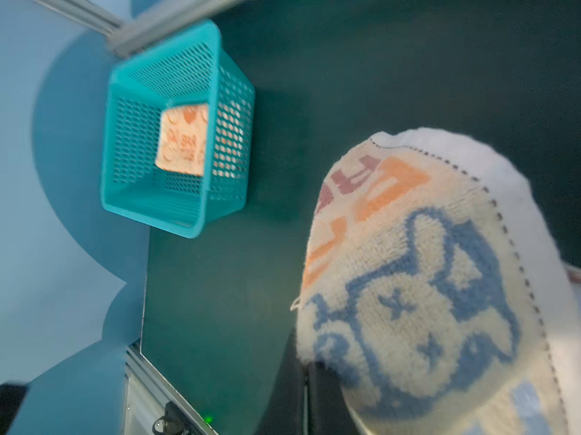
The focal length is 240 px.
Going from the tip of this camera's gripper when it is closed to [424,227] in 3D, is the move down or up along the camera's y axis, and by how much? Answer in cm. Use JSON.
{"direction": "up", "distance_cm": 4.2}

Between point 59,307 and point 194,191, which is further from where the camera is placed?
point 59,307

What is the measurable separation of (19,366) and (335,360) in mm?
776

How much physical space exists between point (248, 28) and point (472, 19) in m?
0.339

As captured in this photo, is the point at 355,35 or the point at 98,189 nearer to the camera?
the point at 355,35

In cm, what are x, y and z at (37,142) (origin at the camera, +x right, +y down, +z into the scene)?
(-48.6, -13.7, 48.3)

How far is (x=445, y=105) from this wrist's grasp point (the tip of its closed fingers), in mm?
265

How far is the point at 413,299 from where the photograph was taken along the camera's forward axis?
0.074m

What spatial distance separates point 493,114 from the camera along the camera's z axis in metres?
0.219

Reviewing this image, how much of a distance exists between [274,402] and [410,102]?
292mm

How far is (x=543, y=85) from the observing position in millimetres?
198

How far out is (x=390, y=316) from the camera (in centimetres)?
7.4

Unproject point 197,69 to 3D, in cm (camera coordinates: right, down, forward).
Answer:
(-15.3, -23.1, 39.9)

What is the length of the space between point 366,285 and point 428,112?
0.818 ft

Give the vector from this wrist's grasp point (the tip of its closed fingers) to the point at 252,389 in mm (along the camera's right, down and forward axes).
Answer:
(-64, 216, 317)

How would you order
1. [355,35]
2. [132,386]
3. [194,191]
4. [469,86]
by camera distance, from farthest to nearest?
[132,386] → [194,191] → [355,35] → [469,86]

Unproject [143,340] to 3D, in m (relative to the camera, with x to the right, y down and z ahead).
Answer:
(-0.364, 0.285, 0.641)

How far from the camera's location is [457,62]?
0.234m

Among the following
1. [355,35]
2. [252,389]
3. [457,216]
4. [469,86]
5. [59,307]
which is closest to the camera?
[457,216]

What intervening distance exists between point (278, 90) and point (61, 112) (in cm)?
45.8

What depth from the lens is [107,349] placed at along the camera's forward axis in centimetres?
65.8

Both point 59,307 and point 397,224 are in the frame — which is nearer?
point 397,224

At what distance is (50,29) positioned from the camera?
459 mm

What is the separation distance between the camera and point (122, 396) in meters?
0.709

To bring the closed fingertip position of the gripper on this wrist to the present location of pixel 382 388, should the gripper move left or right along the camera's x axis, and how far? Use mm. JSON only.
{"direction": "right", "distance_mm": 24}

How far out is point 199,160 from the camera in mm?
459

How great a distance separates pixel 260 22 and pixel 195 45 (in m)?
0.125
